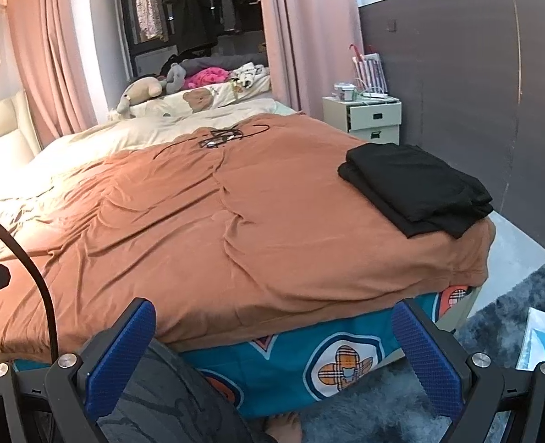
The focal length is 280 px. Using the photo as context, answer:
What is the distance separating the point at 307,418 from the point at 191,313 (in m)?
0.385

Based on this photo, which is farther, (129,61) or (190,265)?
(129,61)

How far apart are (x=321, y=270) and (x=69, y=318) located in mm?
362

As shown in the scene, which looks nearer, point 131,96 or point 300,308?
point 300,308

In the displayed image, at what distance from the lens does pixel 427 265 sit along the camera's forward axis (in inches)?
14.94

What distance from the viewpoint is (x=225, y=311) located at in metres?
0.340

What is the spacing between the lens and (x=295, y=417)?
49.8 centimetres

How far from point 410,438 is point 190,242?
1.901 feet

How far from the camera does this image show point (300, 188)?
1.785 feet

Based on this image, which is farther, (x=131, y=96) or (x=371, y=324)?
(x=131, y=96)

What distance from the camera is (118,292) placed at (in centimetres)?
36.0

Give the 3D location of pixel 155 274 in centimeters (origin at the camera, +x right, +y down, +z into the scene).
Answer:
(-16.8, 7.6, 38.5)

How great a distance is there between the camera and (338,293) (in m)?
0.357

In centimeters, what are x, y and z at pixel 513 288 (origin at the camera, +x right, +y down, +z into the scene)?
(81.4, 22.8, 70.6)

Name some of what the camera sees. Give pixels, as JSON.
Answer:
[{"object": "white nightstand", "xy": [362, 118]}, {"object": "blue shaggy rug", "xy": [542, 290]}]

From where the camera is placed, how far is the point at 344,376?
42.0 centimetres

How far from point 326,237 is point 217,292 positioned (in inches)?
6.86

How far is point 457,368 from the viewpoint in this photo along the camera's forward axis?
0.062 m
